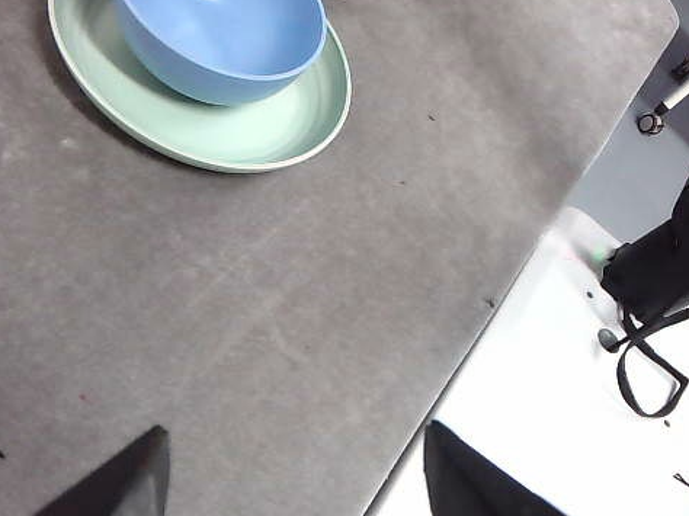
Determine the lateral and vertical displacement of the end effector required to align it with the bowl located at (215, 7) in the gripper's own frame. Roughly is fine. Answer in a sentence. Move the gripper 6 centimeters to the left and 9 centimeters up.
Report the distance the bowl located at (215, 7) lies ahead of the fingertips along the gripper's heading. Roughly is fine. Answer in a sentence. That'd be 40 centimeters.
